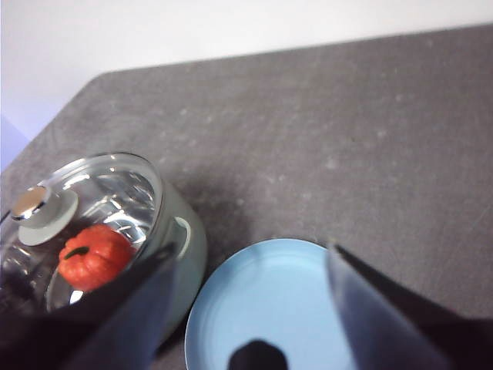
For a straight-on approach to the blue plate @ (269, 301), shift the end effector 0.02 m to the right and 0.20 m down.
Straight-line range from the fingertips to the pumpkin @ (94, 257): 0.32 m.
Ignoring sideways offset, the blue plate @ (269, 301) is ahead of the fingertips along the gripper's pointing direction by 0.21 m.
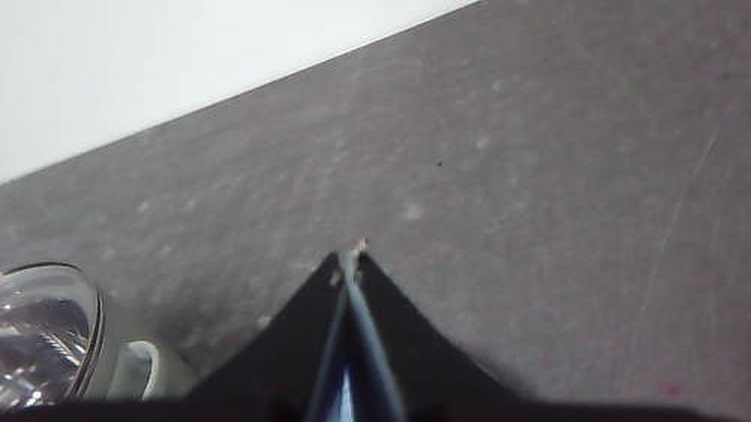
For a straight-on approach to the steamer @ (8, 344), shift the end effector 0.23 m to the left and 0.23 m down.
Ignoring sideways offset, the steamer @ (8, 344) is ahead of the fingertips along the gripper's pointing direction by 0.27 m.
